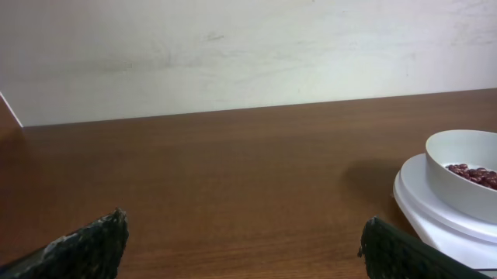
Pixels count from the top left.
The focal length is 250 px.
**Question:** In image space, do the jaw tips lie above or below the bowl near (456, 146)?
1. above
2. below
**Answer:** 2.

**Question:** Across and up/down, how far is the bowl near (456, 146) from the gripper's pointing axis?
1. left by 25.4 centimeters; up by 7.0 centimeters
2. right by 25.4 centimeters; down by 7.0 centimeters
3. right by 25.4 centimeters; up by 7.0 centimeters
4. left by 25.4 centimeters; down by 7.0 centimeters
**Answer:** 2.

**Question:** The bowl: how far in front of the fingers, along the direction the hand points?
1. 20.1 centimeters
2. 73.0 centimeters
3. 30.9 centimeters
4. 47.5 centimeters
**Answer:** 1.

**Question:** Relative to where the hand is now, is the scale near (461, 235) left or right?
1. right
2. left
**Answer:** 1.

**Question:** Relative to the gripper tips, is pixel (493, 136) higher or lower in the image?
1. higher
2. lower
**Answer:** 1.

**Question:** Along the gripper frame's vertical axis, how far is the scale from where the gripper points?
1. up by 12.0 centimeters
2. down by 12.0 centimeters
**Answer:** 2.

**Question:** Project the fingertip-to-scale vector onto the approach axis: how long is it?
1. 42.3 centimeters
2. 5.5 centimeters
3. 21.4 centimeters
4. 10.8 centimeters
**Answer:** 4.

